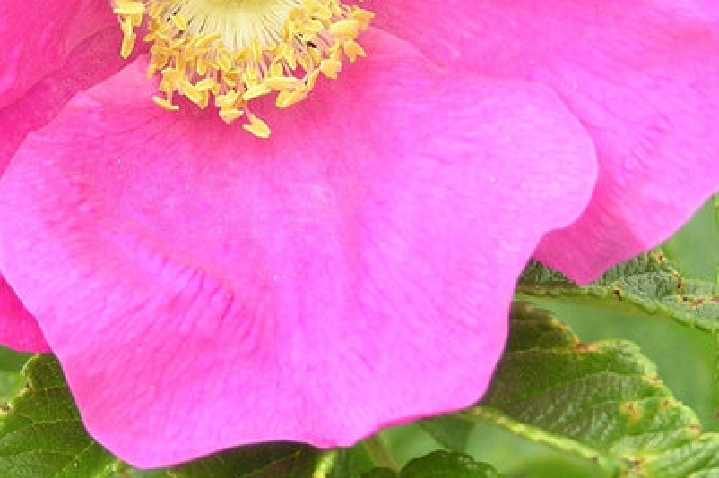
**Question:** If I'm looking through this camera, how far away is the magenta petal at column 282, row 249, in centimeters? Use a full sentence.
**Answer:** The magenta petal at column 282, row 249 has a depth from the camera of 19.2 cm.

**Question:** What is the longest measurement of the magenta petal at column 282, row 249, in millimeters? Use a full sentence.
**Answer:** The overall length of the magenta petal at column 282, row 249 works out to 46 mm.

